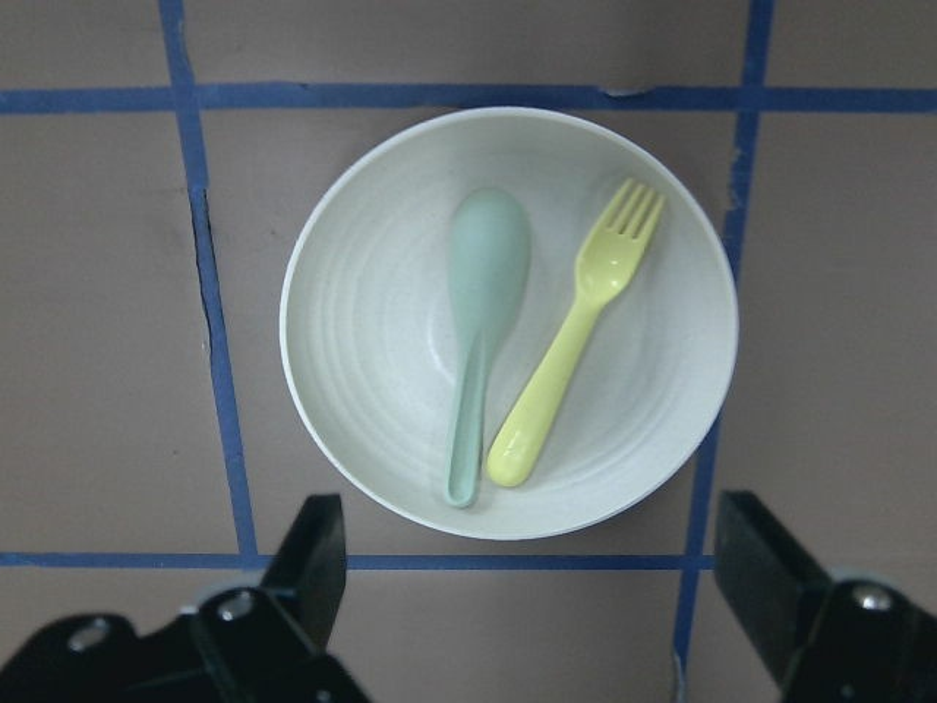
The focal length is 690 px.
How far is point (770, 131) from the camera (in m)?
0.294
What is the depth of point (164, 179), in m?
0.299
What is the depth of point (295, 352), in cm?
30.3
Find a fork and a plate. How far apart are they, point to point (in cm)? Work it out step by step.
Fork: pixel (612, 249), depth ≈ 30.3 cm
Plate: pixel (366, 318), depth ≈ 31.6 cm
Difference across the image ≈ 11.5 cm
Depth difference = 31.6 - 30.3 = 1.3 cm
Distance = √(difference across the image² + depth difference²) = √(11.5² + 1.3²) = 11.6 cm
